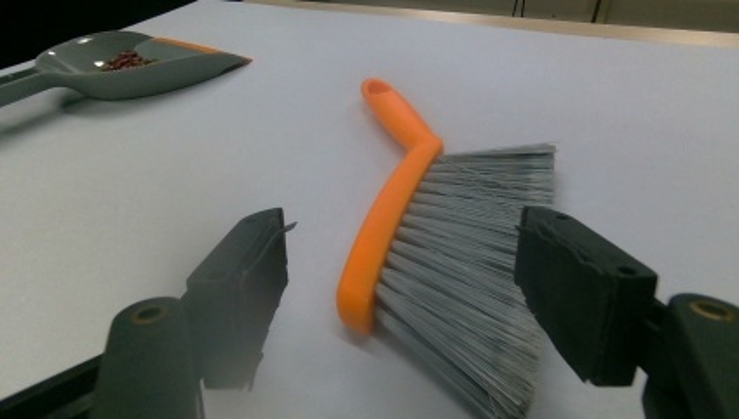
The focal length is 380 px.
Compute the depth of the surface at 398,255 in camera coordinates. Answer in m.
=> The depth is 0.166 meters.
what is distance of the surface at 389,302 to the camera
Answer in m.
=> 0.149 meters.
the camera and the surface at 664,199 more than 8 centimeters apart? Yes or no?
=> Yes
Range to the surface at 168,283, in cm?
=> I'd estimate 17.6 centimeters.
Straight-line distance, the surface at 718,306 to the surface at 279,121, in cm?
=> I'd say 26.4 centimeters.
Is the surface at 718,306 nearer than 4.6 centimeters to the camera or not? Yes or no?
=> No
